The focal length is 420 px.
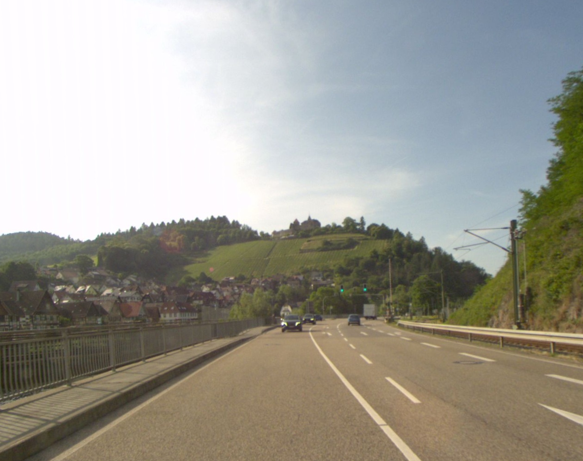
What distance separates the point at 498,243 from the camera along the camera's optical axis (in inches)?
1163

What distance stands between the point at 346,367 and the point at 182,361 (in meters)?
5.58

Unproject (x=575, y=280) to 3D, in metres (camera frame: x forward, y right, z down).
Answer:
(23.42, 15.63, 2.90)

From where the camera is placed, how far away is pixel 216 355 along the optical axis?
16360 millimetres

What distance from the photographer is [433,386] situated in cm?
839

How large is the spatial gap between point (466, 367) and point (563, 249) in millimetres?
18934

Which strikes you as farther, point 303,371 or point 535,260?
point 535,260

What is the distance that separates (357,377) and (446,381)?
2.03m

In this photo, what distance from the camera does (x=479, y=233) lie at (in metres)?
29.8

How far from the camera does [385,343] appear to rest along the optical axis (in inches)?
779

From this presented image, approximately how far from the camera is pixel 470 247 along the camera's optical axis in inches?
1167

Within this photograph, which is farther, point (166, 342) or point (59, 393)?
point (166, 342)

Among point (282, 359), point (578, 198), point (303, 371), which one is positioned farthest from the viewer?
point (578, 198)

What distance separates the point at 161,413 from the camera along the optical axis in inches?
271

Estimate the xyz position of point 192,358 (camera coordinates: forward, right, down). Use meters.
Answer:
(14.35, -3.59, 4.56)

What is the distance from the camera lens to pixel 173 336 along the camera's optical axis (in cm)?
1591

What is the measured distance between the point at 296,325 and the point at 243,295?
17426 mm

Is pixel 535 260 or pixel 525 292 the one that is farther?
pixel 535 260

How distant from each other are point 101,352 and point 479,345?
1563cm

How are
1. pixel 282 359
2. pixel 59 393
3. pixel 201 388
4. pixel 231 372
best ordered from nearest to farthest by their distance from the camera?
pixel 59 393 < pixel 201 388 < pixel 231 372 < pixel 282 359

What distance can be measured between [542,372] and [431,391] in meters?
4.09

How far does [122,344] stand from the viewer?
436 inches

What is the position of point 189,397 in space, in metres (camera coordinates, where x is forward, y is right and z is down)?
(8.19, -2.14, 3.47)
